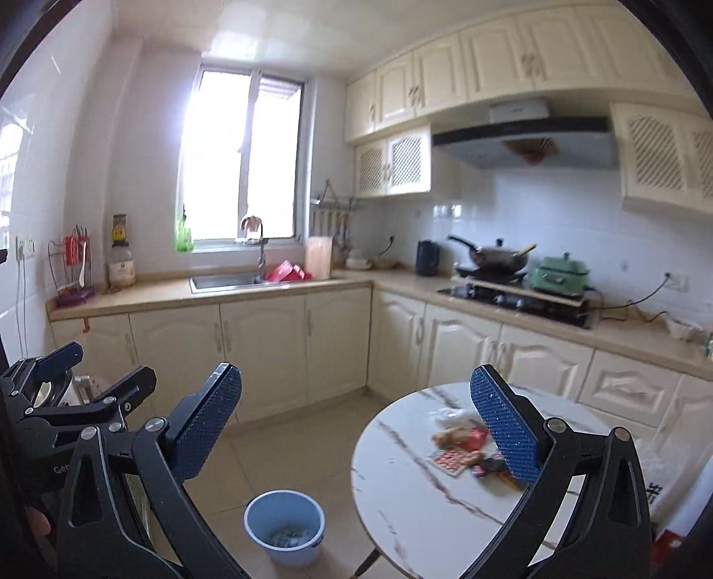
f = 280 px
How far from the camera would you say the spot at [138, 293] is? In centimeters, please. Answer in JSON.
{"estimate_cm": 101}
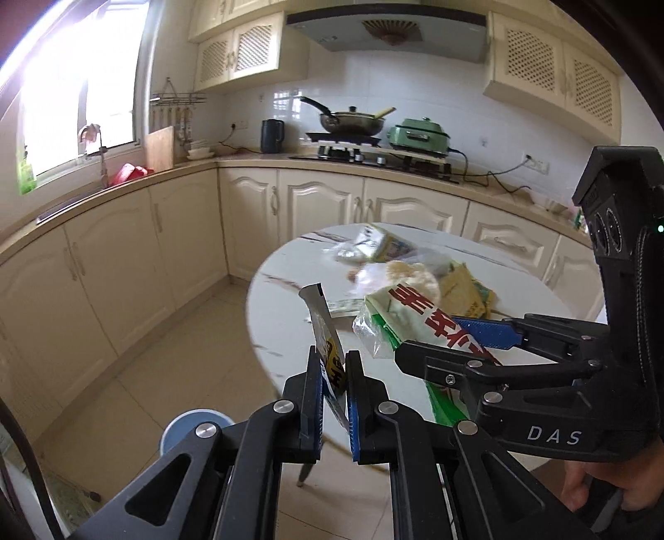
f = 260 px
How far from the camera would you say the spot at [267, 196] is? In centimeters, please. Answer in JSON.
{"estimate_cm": 111}
